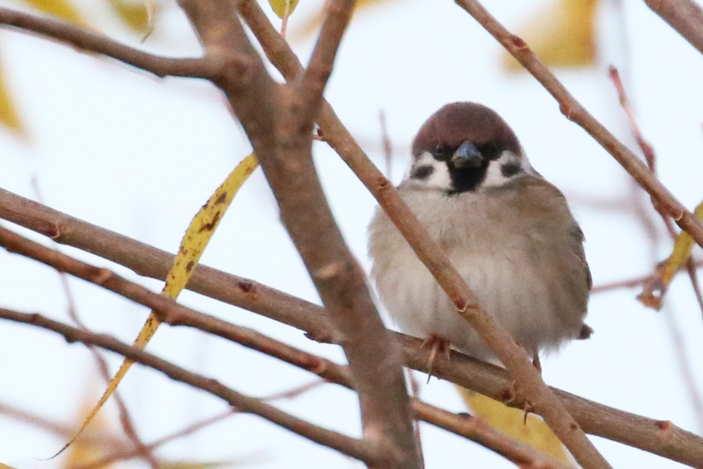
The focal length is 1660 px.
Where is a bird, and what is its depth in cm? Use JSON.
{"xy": [482, 239], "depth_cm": 38.8}
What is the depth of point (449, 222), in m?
0.39
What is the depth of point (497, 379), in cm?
32.9
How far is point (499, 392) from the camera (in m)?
0.32
